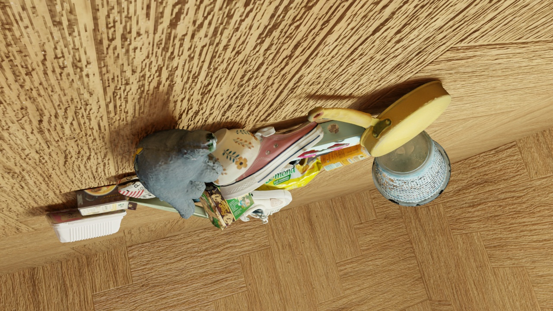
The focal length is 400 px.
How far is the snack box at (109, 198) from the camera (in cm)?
94.1
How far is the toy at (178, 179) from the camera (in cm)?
65.8
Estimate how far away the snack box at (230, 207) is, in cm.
99.8
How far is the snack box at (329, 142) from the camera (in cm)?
87.7
